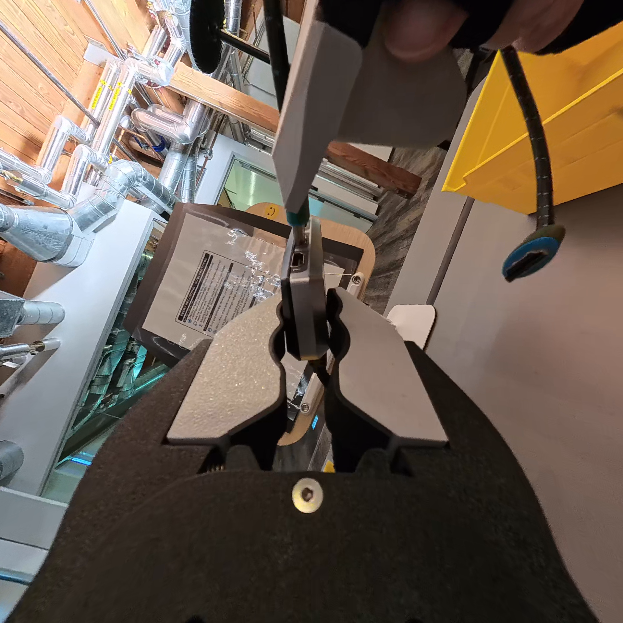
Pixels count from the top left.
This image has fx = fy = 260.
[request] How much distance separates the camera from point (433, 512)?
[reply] It's about 0.05 metres away.
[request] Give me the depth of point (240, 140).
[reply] Roughly 4.18 metres.
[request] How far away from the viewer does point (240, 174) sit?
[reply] That's 4.25 metres.
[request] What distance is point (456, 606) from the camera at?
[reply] Estimated at 0.04 metres.
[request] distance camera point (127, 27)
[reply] Looks like 2.13 metres.
